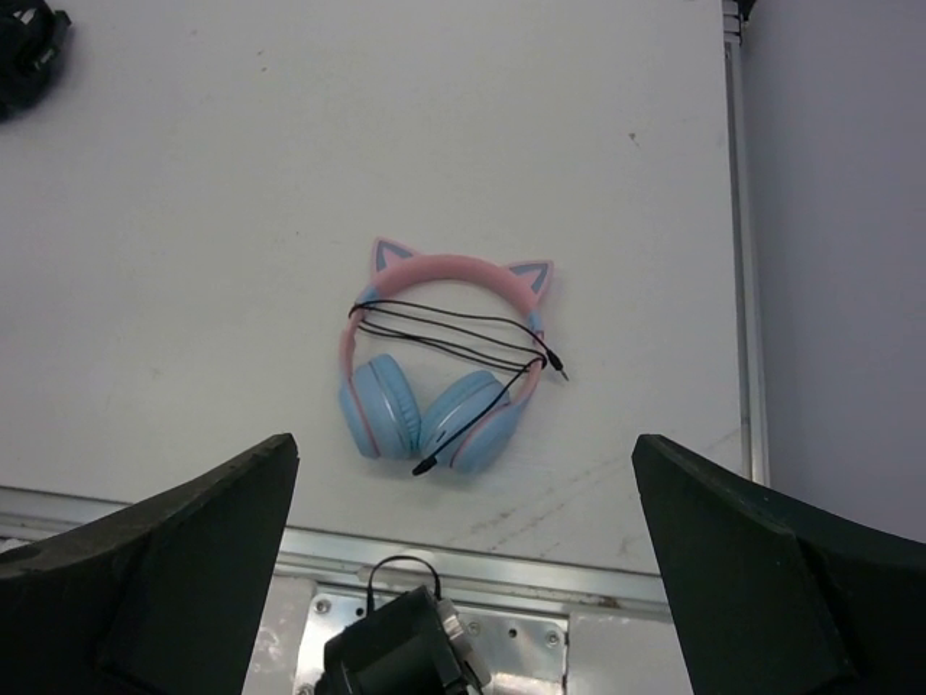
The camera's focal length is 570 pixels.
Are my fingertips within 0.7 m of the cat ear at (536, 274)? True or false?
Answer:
True
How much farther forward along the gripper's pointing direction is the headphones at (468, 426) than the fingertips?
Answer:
Around 0.158 m
